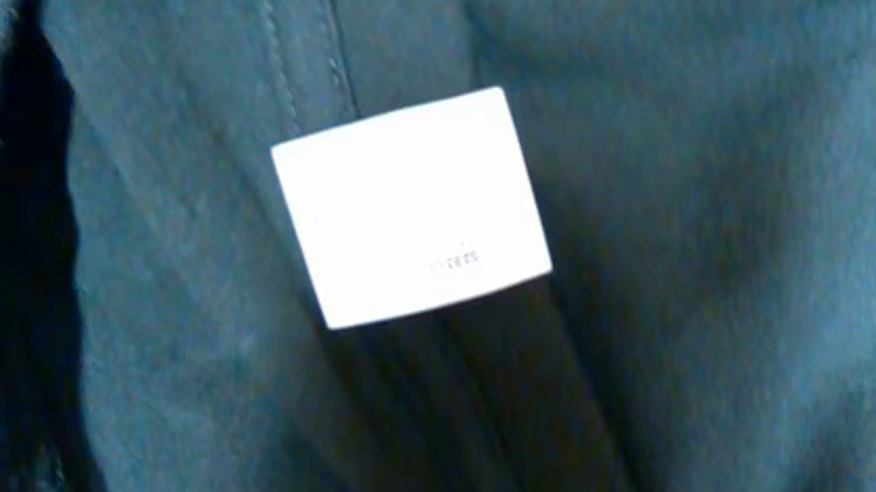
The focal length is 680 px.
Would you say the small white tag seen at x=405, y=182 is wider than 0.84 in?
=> Yes
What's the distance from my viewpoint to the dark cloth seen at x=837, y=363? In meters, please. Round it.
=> 0.10
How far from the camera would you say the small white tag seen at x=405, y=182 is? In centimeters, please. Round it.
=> 10
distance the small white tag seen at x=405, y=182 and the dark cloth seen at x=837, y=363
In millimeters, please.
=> 67
